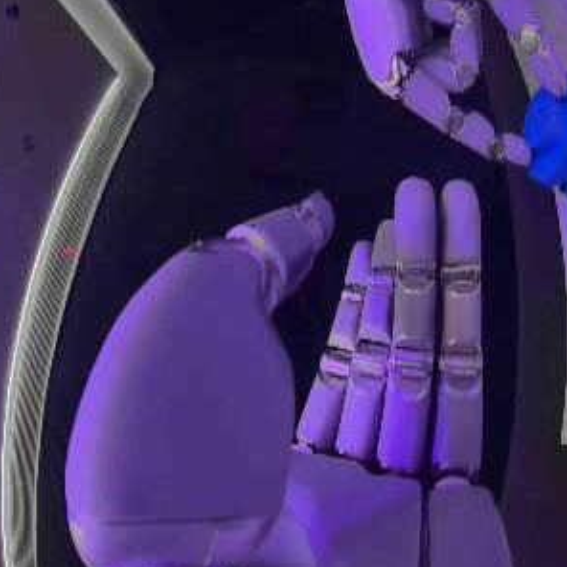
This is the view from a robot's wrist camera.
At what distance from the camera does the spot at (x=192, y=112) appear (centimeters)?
114.0 cm

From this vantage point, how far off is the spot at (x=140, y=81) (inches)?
55.1 in

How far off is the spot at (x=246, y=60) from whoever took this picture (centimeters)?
111.2 cm

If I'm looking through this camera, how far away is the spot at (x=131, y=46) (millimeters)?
1303 mm

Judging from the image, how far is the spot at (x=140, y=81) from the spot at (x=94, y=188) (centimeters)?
68.3 cm

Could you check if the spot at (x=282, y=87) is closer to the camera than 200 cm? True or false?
true

